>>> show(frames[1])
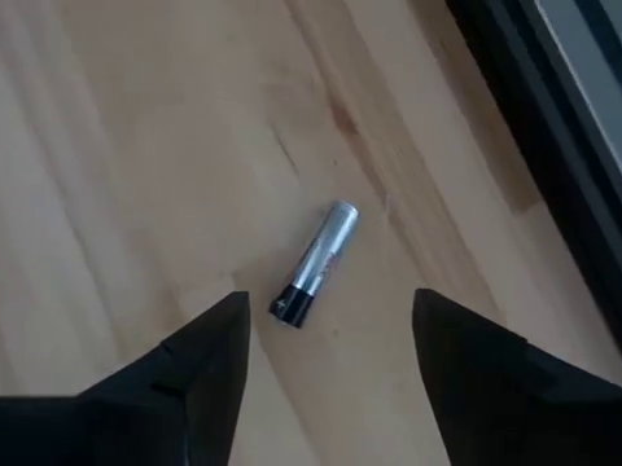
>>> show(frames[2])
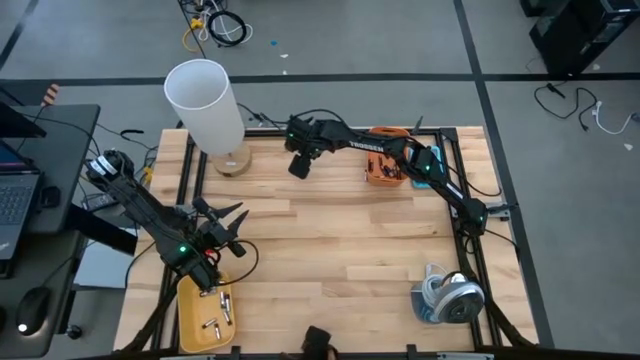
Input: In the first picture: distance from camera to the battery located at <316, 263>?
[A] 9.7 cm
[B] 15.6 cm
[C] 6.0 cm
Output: [B]
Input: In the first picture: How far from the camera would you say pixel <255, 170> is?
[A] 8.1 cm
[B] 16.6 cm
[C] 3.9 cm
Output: [B]
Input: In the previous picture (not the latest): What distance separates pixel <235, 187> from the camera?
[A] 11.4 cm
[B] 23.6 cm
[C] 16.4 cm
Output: [C]
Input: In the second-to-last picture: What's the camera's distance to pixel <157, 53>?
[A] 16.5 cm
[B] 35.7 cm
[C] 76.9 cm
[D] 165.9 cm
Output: [A]
